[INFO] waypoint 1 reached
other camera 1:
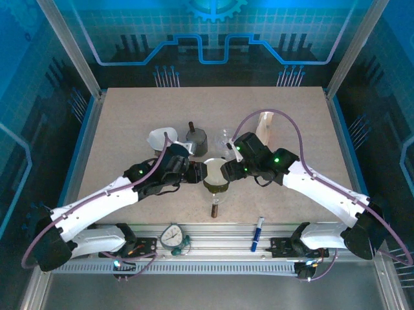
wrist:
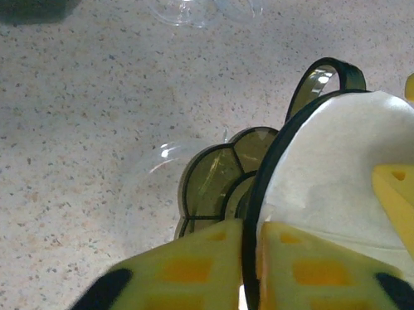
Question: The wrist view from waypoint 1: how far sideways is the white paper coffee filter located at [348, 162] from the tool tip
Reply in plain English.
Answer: Looks like 3.7cm to the right.

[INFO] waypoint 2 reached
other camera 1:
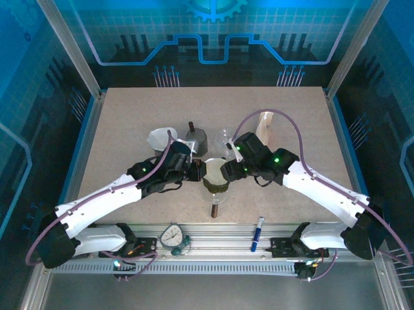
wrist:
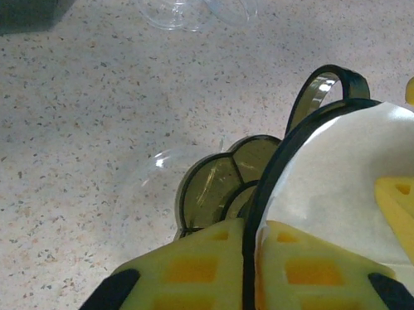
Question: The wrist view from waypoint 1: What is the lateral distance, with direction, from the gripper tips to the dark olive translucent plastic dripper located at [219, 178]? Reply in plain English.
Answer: 1.7cm to the left, more or less.

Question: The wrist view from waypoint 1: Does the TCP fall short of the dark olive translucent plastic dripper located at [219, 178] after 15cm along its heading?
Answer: no

